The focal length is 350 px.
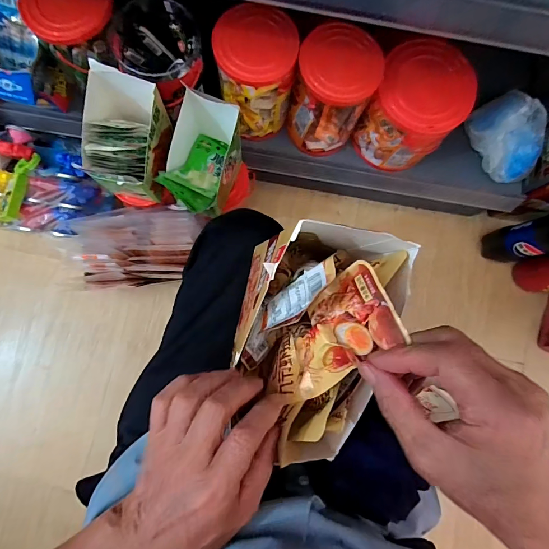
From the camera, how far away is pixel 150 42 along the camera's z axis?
585 millimetres

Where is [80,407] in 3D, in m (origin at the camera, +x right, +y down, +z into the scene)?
(-0.422, 0.289, 0.764)

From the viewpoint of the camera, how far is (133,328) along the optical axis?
0.781 metres

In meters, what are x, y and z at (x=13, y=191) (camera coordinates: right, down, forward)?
(-0.472, -0.150, 0.634)

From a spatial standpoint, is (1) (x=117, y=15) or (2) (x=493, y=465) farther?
(1) (x=117, y=15)

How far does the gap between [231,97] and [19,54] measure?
35.9 centimetres

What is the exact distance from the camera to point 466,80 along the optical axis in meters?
0.585

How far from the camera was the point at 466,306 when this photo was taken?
94.7 cm

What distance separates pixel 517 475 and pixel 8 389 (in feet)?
3.058

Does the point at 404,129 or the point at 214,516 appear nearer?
the point at 214,516

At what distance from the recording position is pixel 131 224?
2.251ft

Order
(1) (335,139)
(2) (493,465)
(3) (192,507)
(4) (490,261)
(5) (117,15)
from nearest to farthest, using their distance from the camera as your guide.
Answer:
(2) (493,465)
(3) (192,507)
(5) (117,15)
(1) (335,139)
(4) (490,261)

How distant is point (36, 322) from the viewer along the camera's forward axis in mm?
797

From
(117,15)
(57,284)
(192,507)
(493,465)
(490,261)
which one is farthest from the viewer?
(490,261)

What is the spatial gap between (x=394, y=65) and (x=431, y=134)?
0.425ft

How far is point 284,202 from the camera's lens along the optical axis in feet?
2.954

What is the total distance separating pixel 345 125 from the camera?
67.6cm

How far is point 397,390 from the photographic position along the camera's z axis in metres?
0.208

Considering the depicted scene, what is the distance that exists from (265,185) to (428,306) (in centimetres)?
56.2

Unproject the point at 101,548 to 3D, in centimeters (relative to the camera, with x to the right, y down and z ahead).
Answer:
(-11.1, 17.6, 22.5)

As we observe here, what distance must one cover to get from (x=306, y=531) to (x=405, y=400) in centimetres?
13.9

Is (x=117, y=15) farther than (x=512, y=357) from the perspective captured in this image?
No

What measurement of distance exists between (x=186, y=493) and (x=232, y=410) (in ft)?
0.176
